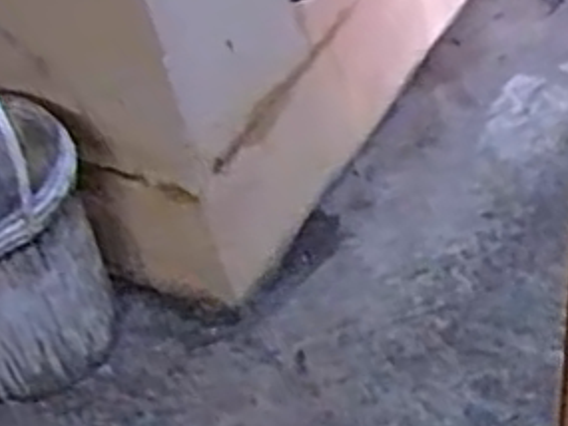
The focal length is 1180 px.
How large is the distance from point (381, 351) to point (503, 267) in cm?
24.2

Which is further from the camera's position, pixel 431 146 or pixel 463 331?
pixel 431 146

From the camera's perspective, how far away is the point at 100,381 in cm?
190.5

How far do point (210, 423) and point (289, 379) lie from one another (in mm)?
142

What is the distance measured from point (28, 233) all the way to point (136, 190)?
25.2 centimetres

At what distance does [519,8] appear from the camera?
2.507 meters

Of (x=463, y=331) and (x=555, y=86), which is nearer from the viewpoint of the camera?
(x=463, y=331)

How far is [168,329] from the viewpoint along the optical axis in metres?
1.995

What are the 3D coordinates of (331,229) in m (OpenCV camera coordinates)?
(0.083, 0.029, 2.037)

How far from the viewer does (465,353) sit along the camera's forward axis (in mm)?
1816

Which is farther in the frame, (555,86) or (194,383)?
(555,86)

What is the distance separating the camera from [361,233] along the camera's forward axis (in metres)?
2.035

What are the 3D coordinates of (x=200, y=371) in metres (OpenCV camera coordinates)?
(-0.133, 0.255, 1.917)

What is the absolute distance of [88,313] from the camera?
6.163 feet

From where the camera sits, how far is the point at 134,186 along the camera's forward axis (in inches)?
75.23

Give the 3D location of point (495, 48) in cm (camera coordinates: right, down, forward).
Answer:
(43.8, -34.2, 243.3)

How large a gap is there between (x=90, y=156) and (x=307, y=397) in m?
0.503

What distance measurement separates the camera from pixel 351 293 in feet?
6.390

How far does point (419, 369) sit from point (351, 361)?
11.6cm

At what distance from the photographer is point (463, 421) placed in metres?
1.729

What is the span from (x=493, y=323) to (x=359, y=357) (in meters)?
0.219
